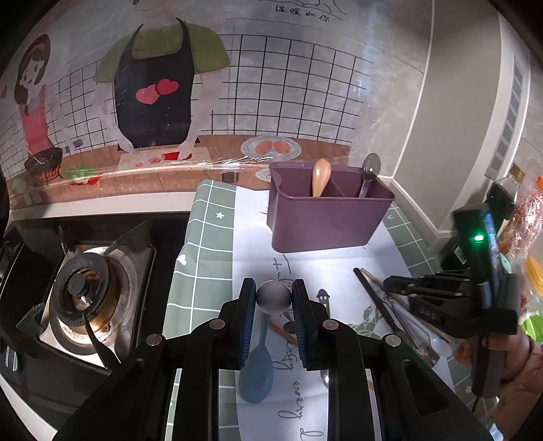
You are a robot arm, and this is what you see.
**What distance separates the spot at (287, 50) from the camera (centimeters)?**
25.2 centimeters

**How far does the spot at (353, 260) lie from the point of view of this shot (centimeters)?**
31.8 centimeters

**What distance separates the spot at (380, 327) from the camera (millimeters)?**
235 millimeters

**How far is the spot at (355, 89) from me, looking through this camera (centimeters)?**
30.8 centimeters

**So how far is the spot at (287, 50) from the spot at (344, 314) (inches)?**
16.5 inches

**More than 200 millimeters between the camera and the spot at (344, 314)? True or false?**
true

